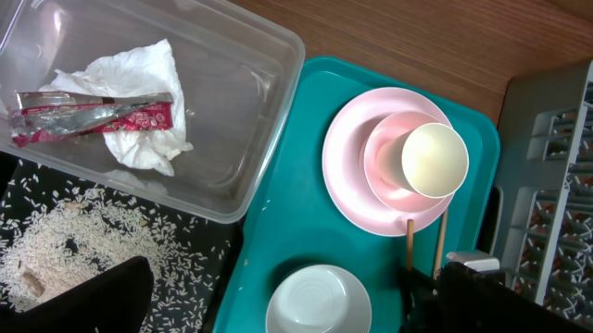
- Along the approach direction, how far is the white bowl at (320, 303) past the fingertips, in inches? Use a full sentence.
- Moving straight along its axis, the tool tip reaches the level of the white bowl at (320, 303) after 7.5 inches.
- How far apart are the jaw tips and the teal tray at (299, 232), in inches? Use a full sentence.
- The teal tray at (299, 232) sits 11.2 inches from the gripper's fingertips.
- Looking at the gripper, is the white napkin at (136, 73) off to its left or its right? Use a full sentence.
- Measured against the claw, the white napkin at (136, 73) lies left.
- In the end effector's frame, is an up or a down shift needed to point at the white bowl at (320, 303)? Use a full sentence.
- For pointing at the white bowl at (320, 303), the required vertical shift in the gripper frame is down.
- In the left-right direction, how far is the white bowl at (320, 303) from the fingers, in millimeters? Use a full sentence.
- Compared with the fingertips, the white bowl at (320, 303) sits off to the side by 28 millimeters right.
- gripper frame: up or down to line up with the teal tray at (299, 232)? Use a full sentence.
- For pointing at the teal tray at (299, 232), the required vertical shift in the gripper frame is down.
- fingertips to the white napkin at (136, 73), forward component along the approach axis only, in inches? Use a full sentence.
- Ignoring sideways offset, the white napkin at (136, 73) is ahead of the fingertips along the tool axis by 10.2 inches.
